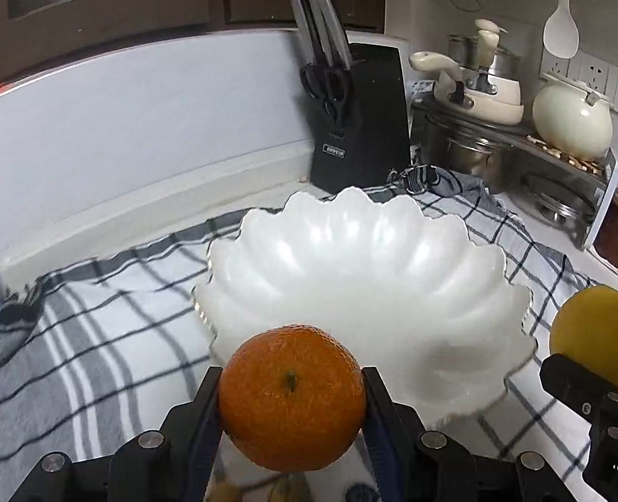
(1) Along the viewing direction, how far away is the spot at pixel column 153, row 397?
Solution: About 24 centimetres
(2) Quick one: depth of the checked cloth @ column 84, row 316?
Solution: About 31 centimetres
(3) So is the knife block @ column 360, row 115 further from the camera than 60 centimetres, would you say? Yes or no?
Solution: No
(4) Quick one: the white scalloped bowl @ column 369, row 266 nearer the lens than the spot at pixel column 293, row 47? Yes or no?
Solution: Yes
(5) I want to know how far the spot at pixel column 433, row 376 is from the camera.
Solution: About 26 centimetres
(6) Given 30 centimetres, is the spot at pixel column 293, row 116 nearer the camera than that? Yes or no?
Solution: No
